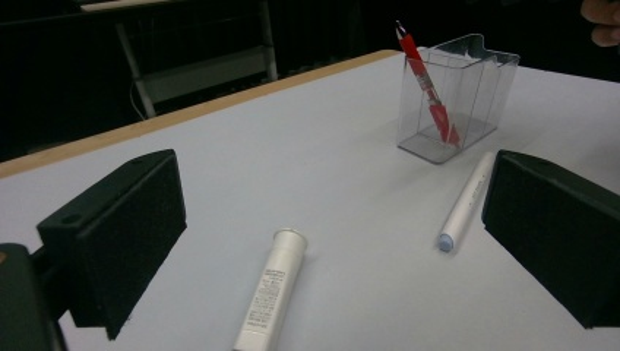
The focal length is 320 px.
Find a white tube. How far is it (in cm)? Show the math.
Pixel: (268, 326)
Endpoints: (258, 288), (288, 299)
Apparent size = √((288 - 258)² + (299 - 288)²) = 32 px
Physical size ≈ 2.0 cm
Distance from the camera = focal length · physical size / apparent size = 320 · 2.0 / 32 = 20.0 cm
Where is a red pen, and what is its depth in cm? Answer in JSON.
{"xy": [446, 127], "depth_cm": 30.9}
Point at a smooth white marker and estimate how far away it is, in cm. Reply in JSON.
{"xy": [455, 225], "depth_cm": 24.6}
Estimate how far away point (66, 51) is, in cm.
143.7
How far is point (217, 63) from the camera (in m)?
1.804
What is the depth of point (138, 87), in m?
1.579
